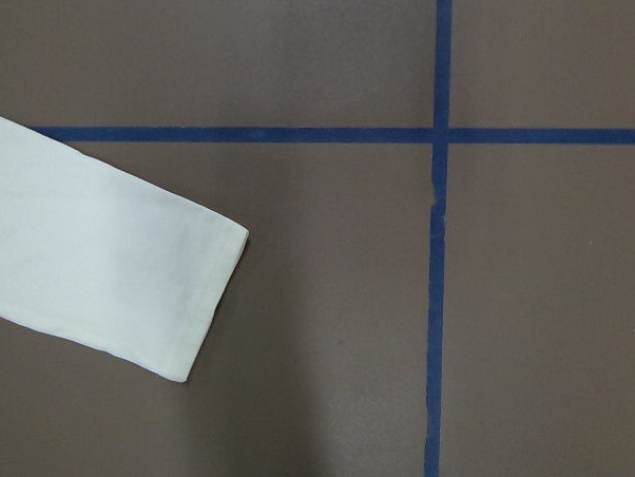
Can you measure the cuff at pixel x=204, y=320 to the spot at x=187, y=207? 7.8 centimetres.
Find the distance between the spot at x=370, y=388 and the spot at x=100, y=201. 22.5 centimetres.
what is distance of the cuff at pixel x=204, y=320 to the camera 33.3 centimetres.
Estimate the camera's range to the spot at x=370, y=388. 33.5 centimetres.
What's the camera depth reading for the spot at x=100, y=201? 33.4 centimetres.
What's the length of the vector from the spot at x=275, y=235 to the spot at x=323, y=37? 13.5 centimetres.
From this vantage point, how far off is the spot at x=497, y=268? 32.5 centimetres.
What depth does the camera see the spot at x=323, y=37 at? 32.0 centimetres.
